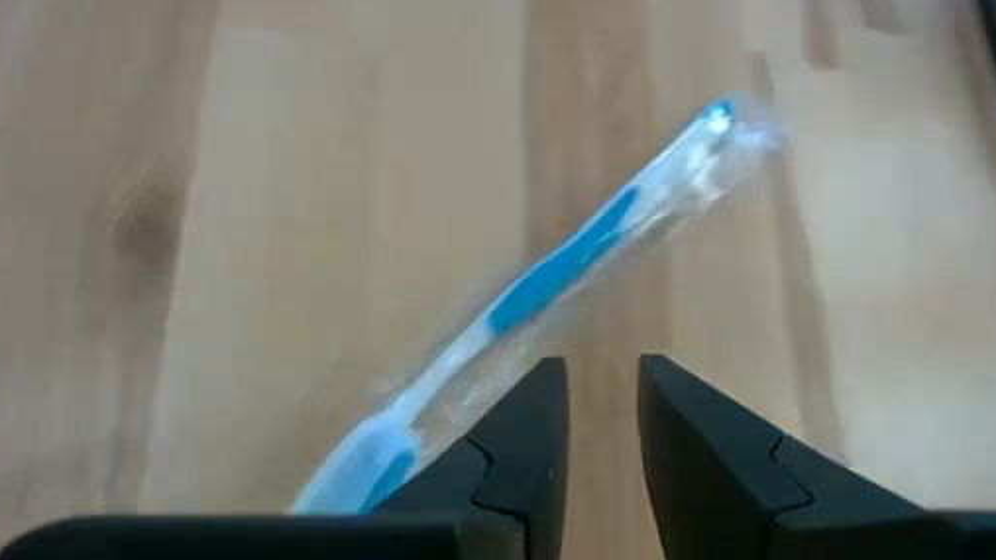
Input: Relative to the gripper, how far over to the left or right is the toothbrush? Measure in centimetres. Roughly is fine.
Output: left: 5 cm
Input: Quick one: depth of the toothbrush? Measure in centimetres. Roughly is fine.
Output: 15 cm
Input: Relative to the claw's center line in the wrist camera, how far up or down is the toothbrush? Measure in centimetres. Roughly is fine.
Output: down: 4 cm
